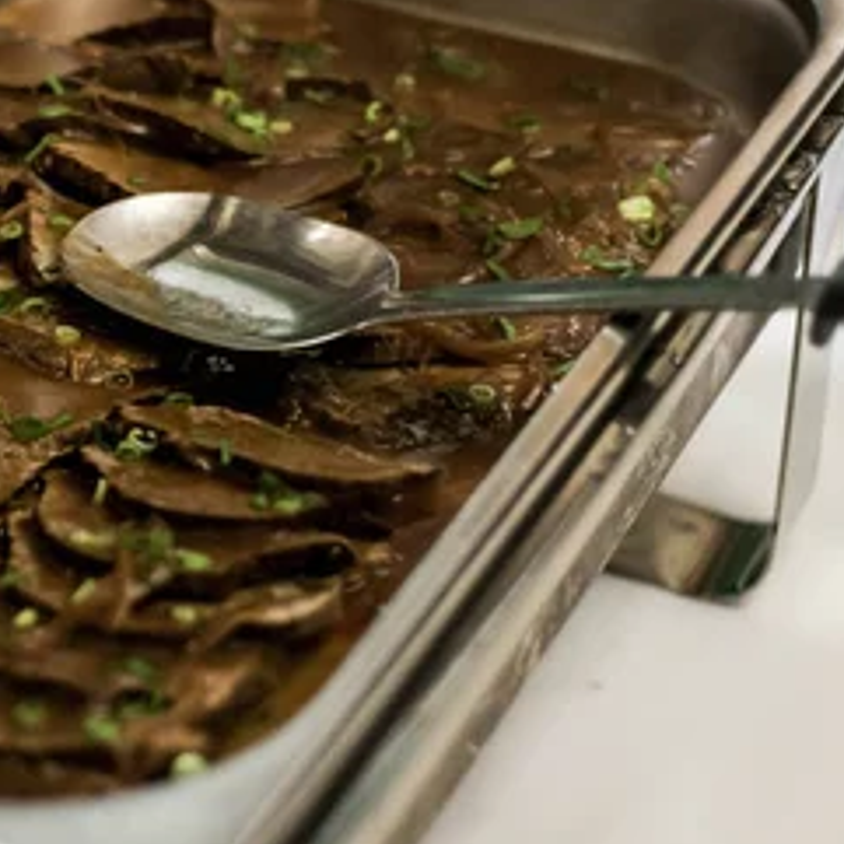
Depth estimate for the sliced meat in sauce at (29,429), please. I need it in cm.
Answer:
120.2 cm
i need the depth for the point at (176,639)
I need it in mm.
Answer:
1105 mm
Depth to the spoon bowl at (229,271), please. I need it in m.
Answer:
1.251 m
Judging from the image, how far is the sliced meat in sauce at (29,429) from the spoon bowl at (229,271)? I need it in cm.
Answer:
9.5 cm
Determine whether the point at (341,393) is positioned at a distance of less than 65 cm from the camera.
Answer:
no
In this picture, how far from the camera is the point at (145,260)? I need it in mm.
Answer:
1256 mm
